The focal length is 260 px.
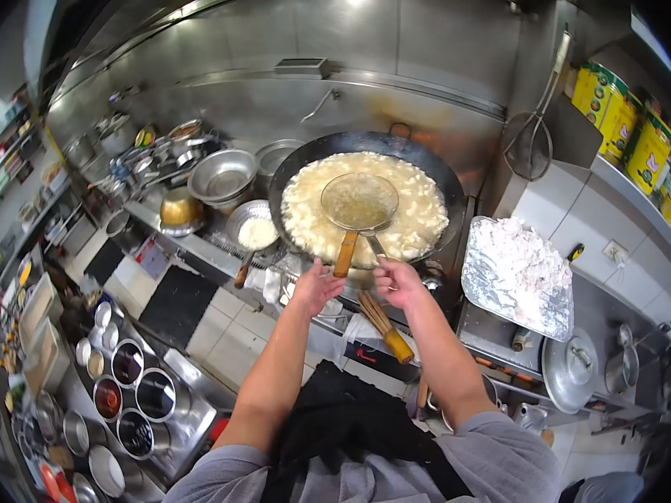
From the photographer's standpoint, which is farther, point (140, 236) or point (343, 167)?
point (140, 236)

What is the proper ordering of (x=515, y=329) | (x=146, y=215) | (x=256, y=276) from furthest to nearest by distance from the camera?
(x=146, y=215) → (x=256, y=276) → (x=515, y=329)

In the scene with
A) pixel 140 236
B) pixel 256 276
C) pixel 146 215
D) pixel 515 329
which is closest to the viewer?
pixel 515 329

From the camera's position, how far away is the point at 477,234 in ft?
2.453

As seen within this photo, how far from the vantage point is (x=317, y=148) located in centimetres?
102.4

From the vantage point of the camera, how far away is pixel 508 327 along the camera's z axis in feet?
2.341

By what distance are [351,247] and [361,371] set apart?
1.041 meters

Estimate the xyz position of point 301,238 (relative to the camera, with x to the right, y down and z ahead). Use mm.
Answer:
(-106, -42, 788)

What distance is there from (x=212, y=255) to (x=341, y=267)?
663mm

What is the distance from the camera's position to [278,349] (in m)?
0.412

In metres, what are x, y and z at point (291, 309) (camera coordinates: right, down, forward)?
(-0.084, 0.112, 0.480)

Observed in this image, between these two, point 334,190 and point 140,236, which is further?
point 140,236

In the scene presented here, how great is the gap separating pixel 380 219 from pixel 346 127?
0.775 m

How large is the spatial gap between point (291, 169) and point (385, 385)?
1.279 meters

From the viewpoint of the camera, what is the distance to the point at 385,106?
3.605 ft

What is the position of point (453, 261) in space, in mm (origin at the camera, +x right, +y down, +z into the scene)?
(499, 43, 1011)

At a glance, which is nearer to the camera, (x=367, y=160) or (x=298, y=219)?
(x=298, y=219)

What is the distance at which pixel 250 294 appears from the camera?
48.35 inches

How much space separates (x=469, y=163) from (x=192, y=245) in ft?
4.061

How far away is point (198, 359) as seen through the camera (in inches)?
60.25

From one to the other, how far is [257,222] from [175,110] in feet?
6.307

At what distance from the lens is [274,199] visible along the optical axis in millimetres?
863

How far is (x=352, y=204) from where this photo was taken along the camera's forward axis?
2.881 ft
